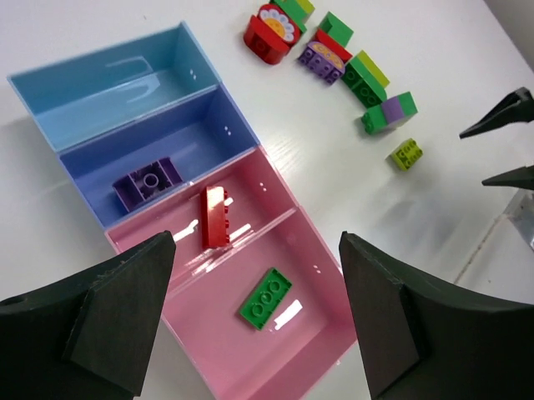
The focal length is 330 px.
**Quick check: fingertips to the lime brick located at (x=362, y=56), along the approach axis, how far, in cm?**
38.3 cm.

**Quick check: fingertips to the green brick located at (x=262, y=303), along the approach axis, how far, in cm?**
6.4 cm.

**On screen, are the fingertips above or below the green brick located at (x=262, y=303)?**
The fingertips appear above the green brick located at (x=262, y=303) in the frame.

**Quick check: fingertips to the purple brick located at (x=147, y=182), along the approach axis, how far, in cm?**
14.0 cm.

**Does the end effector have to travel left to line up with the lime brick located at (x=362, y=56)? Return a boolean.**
false

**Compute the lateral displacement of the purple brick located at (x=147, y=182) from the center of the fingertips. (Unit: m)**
Approximately 0.114 m to the left.

